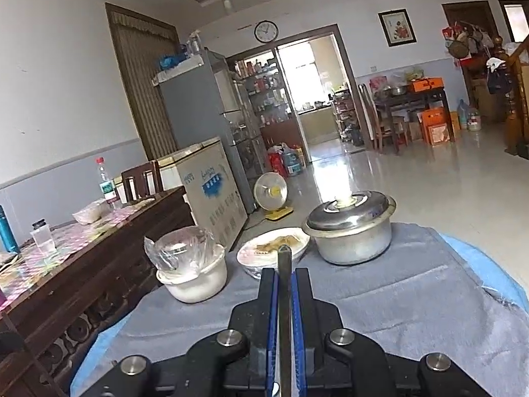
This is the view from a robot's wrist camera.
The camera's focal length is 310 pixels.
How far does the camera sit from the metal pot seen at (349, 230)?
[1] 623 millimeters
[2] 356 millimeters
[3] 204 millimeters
1
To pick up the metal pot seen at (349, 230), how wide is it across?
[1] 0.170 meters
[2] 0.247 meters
1
